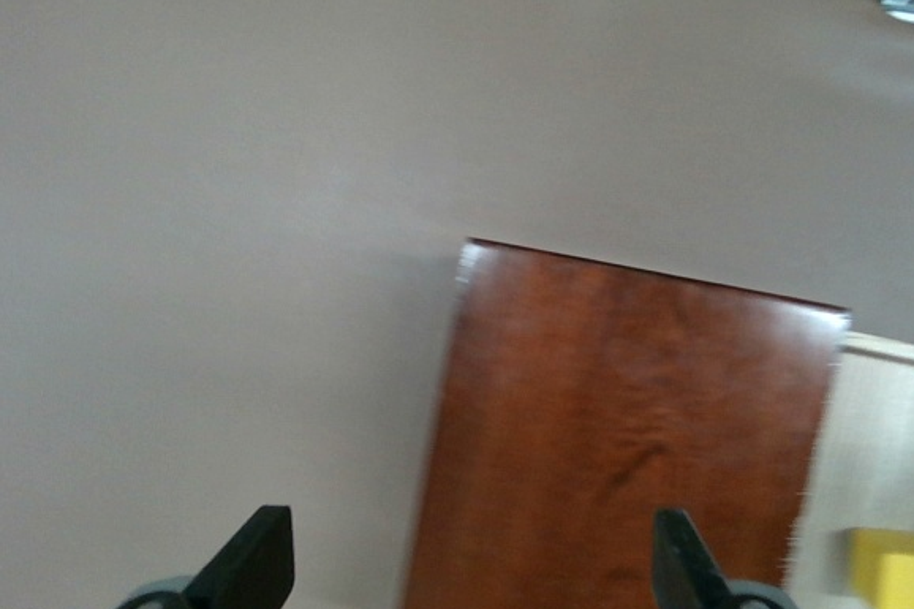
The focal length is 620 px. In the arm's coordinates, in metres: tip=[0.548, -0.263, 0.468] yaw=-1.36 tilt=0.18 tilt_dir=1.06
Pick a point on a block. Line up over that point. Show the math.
Block: pixel (905, 574)
Spot straight below the gripper: (548, 409)
Offset right in the image ≈ 0.242 m
Offset up in the image ≈ -0.120 m
Image right, in the arm's axes = (cos(yaw), sin(yaw)) = (cos(-1.36), sin(-1.36)) = (0.209, -0.978)
Image up, in the arm's axes = (-sin(yaw), cos(yaw)) = (0.978, 0.209)
Move = offset right · image right + offset up · image up = 0.242 · (0.209, -0.978) + (-0.120) · (0.978, 0.209) = (-0.067, -0.262) m
New position = tip + move = (0.548, -0.263) + (-0.067, -0.262) = (0.481, -0.525) m
Distance to move = √((-0.067)² + (-0.262)²) = 0.270 m
Lined up to begin with (within 0.02 m)? 0.270 ≥ 0.02, so no
